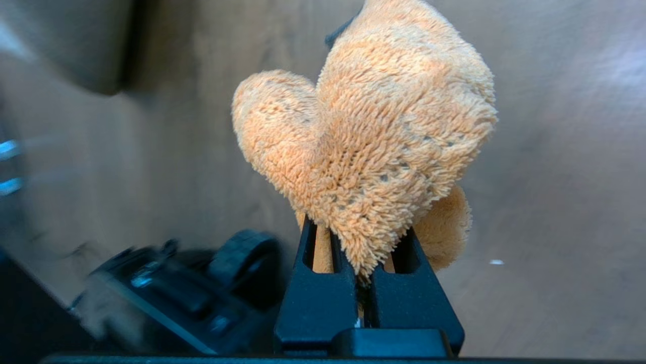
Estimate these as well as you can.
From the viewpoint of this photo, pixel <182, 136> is 62 centimeters away.
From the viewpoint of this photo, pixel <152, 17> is 56 centimeters away.
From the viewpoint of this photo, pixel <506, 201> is 38 centimeters away.
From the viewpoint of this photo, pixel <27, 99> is 95 centimeters away.
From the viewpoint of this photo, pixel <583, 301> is 37 centimeters away.
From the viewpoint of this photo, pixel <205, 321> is 43 centimeters away.
